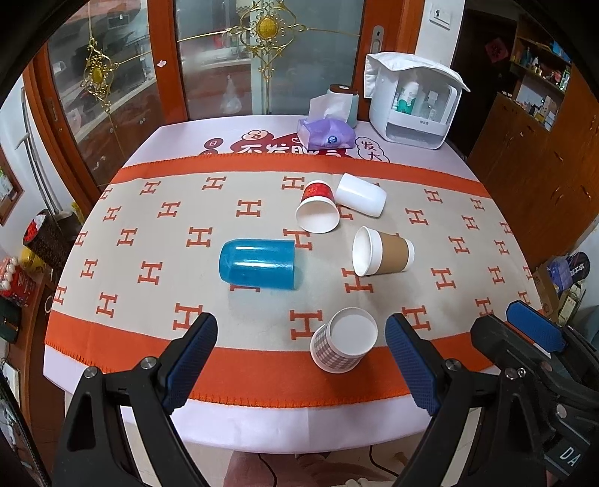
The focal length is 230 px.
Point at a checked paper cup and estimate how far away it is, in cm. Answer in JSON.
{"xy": [343, 344], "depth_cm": 21.9}
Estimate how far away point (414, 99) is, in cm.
51.0
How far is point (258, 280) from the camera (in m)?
0.308
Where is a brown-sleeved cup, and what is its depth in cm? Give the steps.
Pixel: (381, 257)
Edges: (376, 275), (388, 233)
Size in pixels = √((388 - 376)² + (275 - 233)²) = 44 px
Physical size ≈ 6.5 cm
Distance from the camera = focal length × physical size / size in pixels = 230 × 6.5 / 44 = 34.0 cm
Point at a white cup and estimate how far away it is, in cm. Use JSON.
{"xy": [361, 194], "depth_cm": 40.1}
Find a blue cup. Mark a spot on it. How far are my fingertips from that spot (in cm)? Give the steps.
Where the fingertips would meet: pixel (297, 314), depth ≈ 13.1 cm
Blue cup: pixel (258, 264), depth ≈ 29.9 cm
Forward = object depth - fingertip depth = 29.9 - 13.1 = 16.8 cm
Right of the fingertips ≈ -5.1 cm
Down from the fingertips ≈ -2.2 cm
Distance = √(forward² + right² + down²) = √(16.8² + (-5.1)² + (-2.2)²) = 17.7 cm
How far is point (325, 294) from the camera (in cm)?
34.0
